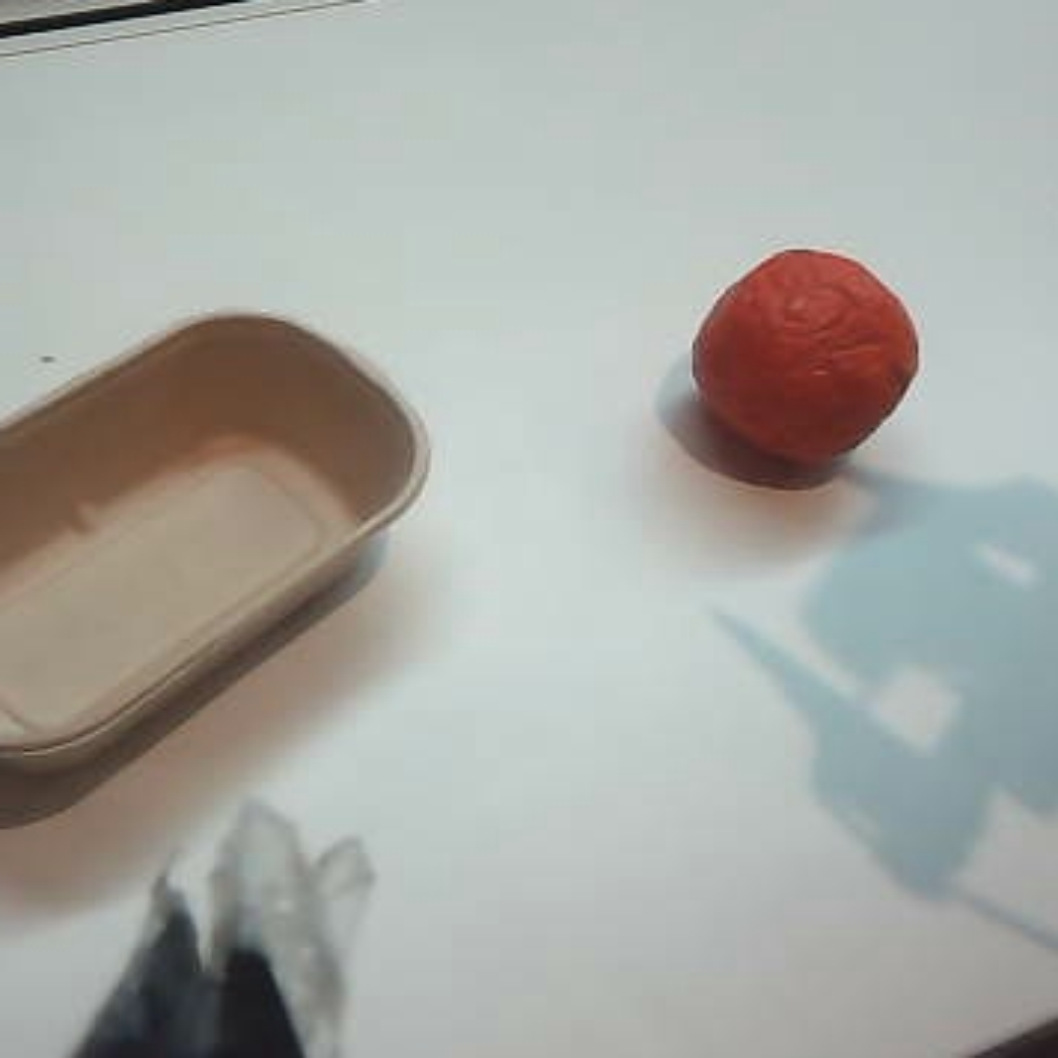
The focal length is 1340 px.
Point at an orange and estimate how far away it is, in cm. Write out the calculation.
Location: (806, 355)
Edges: (728, 433), (882, 279)
Apparent size = √((882 - 728)² + (433 - 279)²) = 218 px
Real size ≈ 7.4 cm
Distance from the camera = focal length × real size / apparent size = 1340 × 7.4 / 218 = 45.5 cm
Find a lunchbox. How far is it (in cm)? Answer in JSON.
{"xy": [129, 536], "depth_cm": 47.1}
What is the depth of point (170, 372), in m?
0.47
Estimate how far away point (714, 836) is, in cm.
40.7
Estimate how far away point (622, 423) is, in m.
0.52
